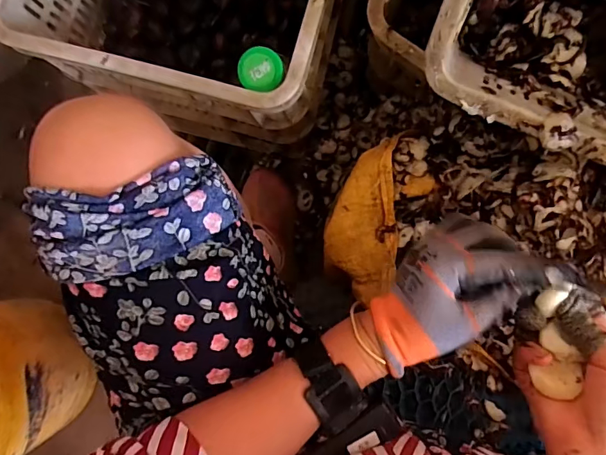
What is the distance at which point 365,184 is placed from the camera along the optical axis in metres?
0.499

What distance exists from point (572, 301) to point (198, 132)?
61.1cm

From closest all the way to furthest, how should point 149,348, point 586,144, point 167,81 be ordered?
point 149,348 → point 586,144 → point 167,81

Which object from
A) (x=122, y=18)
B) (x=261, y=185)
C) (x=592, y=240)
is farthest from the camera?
(x=261, y=185)

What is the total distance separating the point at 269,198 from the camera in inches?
28.24

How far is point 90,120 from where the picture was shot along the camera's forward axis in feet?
0.940

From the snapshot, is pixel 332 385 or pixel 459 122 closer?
pixel 332 385

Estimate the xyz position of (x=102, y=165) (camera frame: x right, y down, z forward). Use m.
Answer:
(-0.122, -0.038, 0.284)

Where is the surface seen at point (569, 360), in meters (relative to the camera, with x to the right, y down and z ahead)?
(0.191, 0.095, 0.308)

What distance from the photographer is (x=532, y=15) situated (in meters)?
0.445

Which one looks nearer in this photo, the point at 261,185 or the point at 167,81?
the point at 167,81

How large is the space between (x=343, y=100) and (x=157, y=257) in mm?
496

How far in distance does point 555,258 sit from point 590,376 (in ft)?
0.516

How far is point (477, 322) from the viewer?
0.302 m

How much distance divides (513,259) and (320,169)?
0.463 m

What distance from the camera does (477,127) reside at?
0.500 metres

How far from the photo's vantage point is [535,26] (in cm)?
45.6

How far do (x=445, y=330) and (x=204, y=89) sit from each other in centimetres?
34.1

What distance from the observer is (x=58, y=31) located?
59.5cm

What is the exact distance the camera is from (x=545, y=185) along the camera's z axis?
40.5 cm

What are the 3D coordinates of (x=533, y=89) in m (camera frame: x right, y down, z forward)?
(0.229, -0.138, 0.429)

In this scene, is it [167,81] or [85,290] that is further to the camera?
[167,81]

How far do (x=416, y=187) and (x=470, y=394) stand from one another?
0.226 metres
